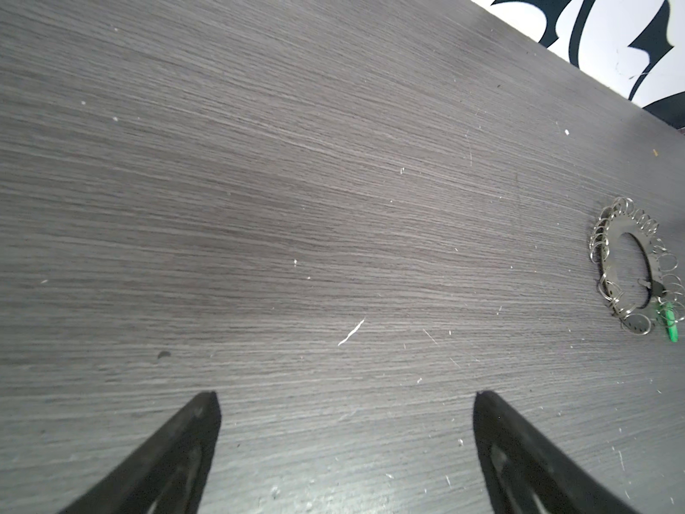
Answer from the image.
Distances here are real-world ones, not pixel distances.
Measured point to point, point x=40, y=57 and point x=561, y=388 are 43 centimetres apart.
The scene depth at point x=197, y=207 is 16 centimetres.
The picture puts point x=561, y=388 at a depth of 26 centimetres.
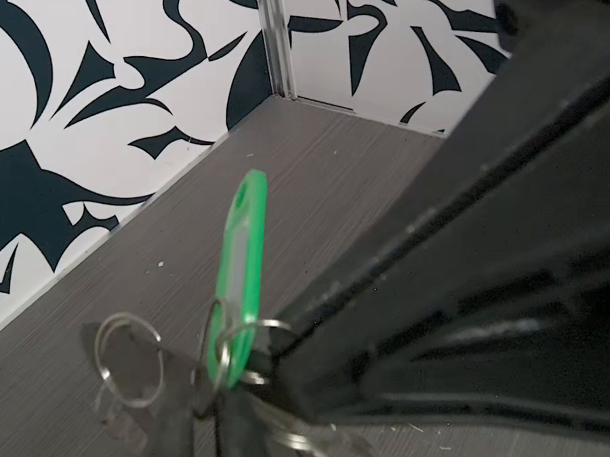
Measured point to point, point x=248, y=125 and point x=43, y=170 are 37 centimetres apart.
The scene depth at point x=248, y=125 is 80 centimetres.
The picture puts point x=91, y=89 at a depth of 57 centimetres.
